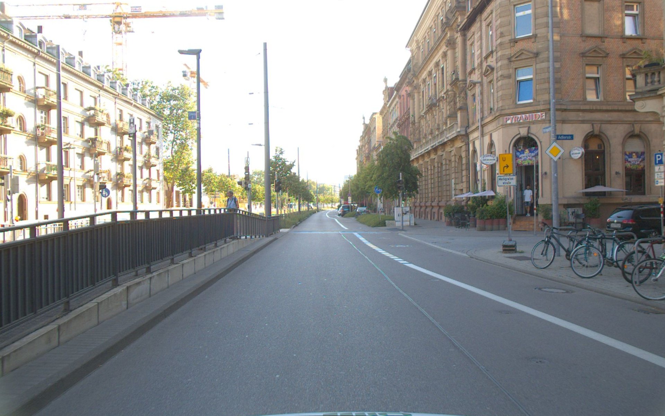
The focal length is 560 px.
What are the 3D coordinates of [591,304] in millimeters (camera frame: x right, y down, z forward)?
(4088, 1530, 9026)

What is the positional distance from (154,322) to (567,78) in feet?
94.4

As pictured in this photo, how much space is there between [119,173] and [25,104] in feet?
68.7

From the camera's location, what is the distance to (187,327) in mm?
6921

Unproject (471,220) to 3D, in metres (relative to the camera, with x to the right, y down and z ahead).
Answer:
(7.70, 0.88, 32.13)

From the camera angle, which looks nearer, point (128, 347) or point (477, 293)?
point (128, 347)

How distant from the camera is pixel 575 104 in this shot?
1191 inches

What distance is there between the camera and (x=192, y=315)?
773 cm

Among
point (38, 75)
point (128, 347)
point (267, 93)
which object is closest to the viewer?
point (128, 347)

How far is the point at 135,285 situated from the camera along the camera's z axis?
25.4ft

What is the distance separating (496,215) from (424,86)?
94.2ft

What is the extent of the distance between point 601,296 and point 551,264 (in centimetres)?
412

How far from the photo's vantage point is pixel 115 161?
6786 cm

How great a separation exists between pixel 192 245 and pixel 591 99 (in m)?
26.4

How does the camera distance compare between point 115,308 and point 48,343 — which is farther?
point 115,308

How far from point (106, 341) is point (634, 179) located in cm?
3194

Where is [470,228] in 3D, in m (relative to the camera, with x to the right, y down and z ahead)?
(7.63, 1.33, 32.27)

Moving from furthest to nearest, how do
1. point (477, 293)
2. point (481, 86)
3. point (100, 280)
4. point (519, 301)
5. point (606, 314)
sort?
point (481, 86)
point (477, 293)
point (519, 301)
point (606, 314)
point (100, 280)

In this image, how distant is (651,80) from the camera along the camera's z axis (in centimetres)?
1717

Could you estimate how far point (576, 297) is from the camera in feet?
31.9

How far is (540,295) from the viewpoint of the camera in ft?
32.5

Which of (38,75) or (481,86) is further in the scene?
(38,75)

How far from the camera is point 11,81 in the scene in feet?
145
